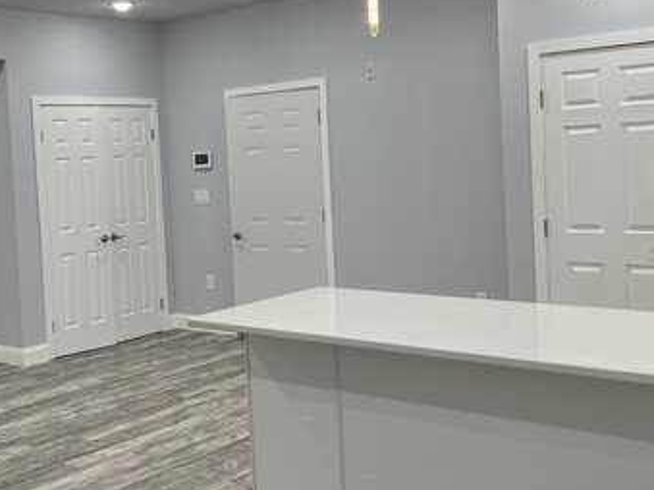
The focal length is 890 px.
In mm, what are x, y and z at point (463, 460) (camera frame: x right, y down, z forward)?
(418, 667, 2869)

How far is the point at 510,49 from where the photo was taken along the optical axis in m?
5.14

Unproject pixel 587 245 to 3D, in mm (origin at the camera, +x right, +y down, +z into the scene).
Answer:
(1392, 1, 5029)

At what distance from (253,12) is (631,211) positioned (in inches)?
135

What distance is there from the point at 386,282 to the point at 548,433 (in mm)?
3836

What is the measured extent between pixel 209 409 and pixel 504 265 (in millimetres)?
2137

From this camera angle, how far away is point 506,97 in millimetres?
5187

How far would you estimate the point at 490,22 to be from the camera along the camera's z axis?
5.84m

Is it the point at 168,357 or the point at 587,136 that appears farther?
the point at 168,357

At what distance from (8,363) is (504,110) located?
13.3ft

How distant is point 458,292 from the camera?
20.2 feet

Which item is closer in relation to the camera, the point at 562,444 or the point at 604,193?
the point at 562,444

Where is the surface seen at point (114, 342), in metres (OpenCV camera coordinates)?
(-1.75, 0.81, 7.22)

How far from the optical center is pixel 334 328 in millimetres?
2991

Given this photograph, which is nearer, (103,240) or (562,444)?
(562,444)

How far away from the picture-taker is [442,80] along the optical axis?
20.0 feet

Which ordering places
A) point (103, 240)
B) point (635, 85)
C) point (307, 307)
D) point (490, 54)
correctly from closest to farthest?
point (307, 307)
point (635, 85)
point (490, 54)
point (103, 240)

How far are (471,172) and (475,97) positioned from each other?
493 millimetres

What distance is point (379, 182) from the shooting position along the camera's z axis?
6.46 m

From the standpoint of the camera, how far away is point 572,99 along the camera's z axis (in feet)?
16.3

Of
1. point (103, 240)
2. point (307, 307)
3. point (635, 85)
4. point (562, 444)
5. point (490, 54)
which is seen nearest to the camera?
point (562, 444)

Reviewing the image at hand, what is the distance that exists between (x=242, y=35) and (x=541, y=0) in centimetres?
276

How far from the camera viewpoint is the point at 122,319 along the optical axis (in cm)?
732
